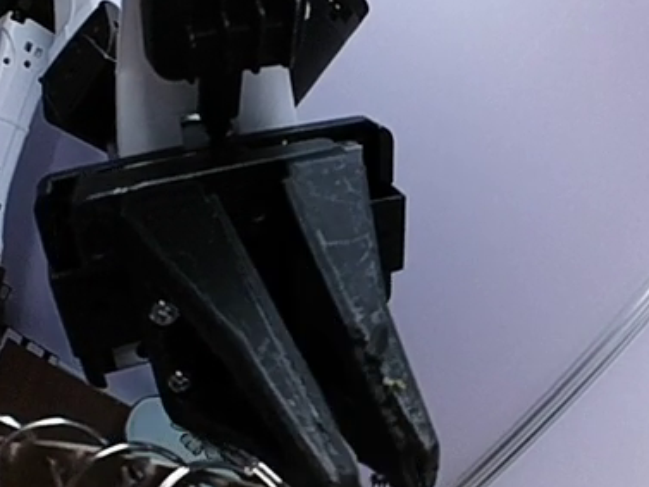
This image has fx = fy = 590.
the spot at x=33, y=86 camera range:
41 cm
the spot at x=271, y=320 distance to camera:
11 cm
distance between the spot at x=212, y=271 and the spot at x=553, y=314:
76 cm
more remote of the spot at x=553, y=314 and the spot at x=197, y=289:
the spot at x=553, y=314
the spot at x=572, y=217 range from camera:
72 cm
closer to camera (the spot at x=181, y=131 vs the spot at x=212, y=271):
the spot at x=212, y=271
